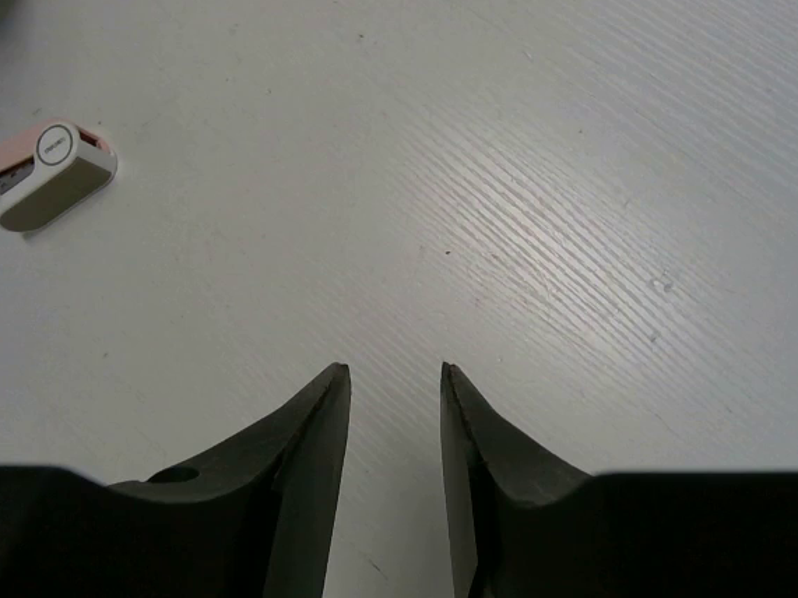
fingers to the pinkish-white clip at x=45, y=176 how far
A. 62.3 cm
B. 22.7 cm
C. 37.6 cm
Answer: B
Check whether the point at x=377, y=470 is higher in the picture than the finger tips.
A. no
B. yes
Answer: A
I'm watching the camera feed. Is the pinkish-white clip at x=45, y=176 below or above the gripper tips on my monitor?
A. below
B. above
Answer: B
